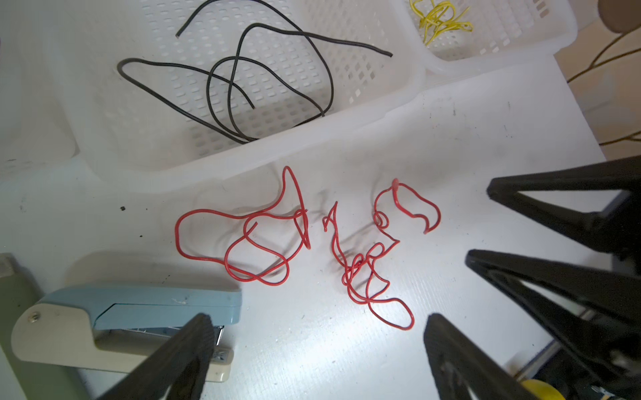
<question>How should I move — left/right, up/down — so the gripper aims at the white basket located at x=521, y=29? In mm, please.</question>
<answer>284 millimetres to the right and 146 millimetres up.</answer>
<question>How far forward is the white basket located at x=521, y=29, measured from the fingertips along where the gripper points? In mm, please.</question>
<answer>Approximately 311 millimetres.</answer>
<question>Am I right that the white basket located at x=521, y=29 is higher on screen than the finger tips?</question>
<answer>Yes.</answer>
